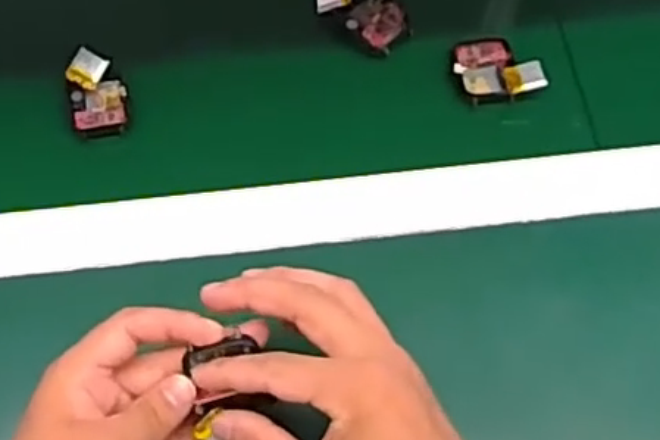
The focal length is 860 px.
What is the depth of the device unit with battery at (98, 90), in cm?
53.6
